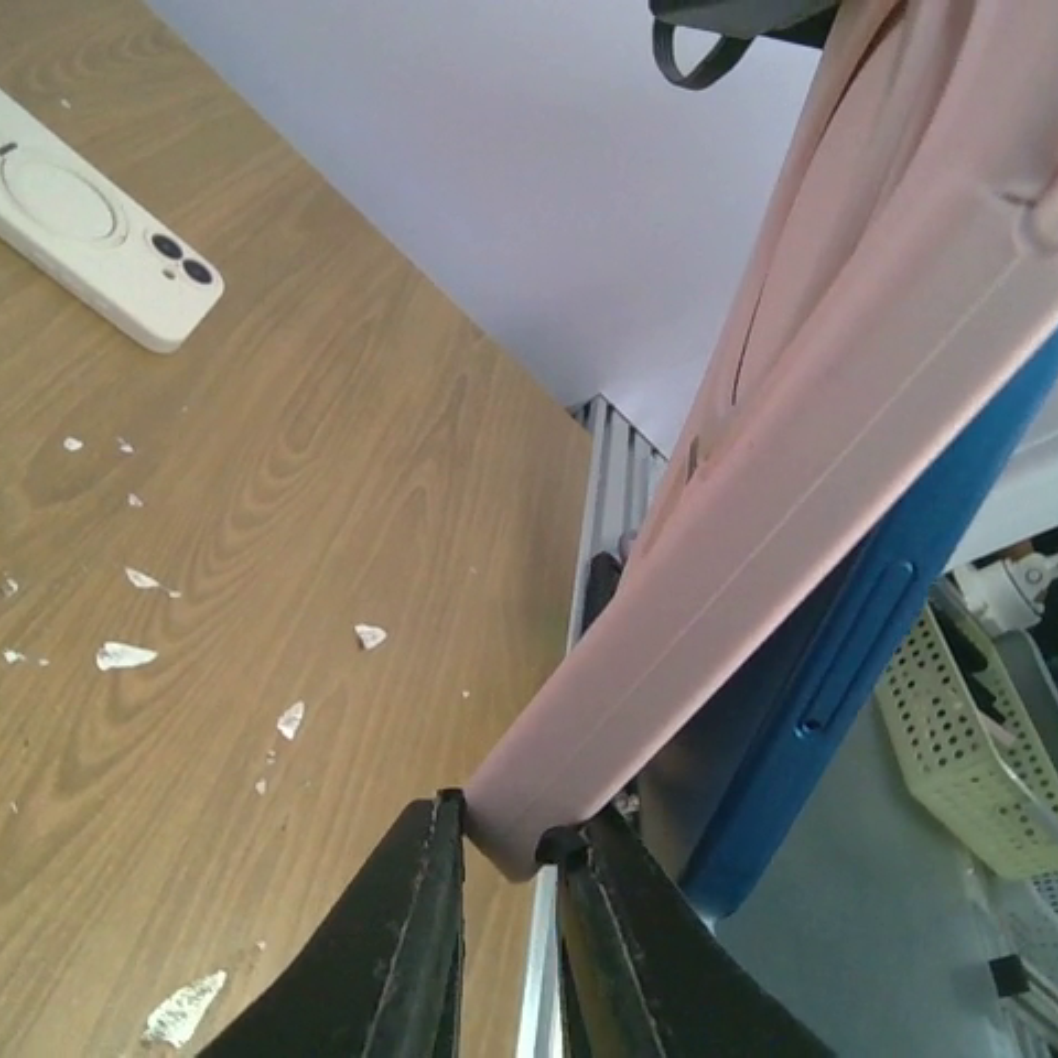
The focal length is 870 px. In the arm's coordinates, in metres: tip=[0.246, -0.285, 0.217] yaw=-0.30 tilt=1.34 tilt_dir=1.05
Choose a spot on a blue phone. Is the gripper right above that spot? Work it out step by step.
Blue phone: pixel (832, 666)
Spot straight below the gripper: (508, 848)
Gap right in the image ≈ 0.002 m
Gap up in the image ≈ 0.003 m
Image right, in the arm's axes = (cos(yaw), sin(yaw)) = (cos(-0.30), sin(-0.30)) = (0.955, -0.296)
Image up, in the arm's axes = (-sin(yaw), cos(yaw)) = (0.296, 0.955)
Move = gap right × image right + gap up × image up = 0.002 × (0.955, -0.296) + 0.003 × (0.296, 0.955) = (0.003, 0.002) m
New position = tip + move = (0.246, -0.285) + (0.003, 0.002) = (0.249, -0.283) m
Distance to move = √(0.003² + 0.002²) = 0.004 m
Lined up (within 0.02 m)? 0.004 < 0.02, so yes
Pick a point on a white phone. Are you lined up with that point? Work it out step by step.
White phone: pixel (38, 199)
Spot straight below the gripper: (508, 848)
Gap right in the image ≈ -0.108 m
Gap up in the image ≈ 0.332 m
Image right, in the arm's axes = (cos(yaw), sin(yaw)) = (cos(-0.30), sin(-0.30)) = (0.955, -0.296)
Image up, in the arm's axes = (-sin(yaw), cos(yaw)) = (0.296, 0.955)
Move = gap right × image right + gap up × image up = -0.108 × (0.955, -0.296) + 0.332 × (0.296, 0.955) = (-0.005, 0.349) m
New position = tip + move = (0.246, -0.285) + (-0.005, 0.349) = (0.241, 0.064) m
Distance to move = √((-0.005)² + 0.349²) = 0.349 m
Lined up (within 0.02 m)? 0.349 ≥ 0.02, so no
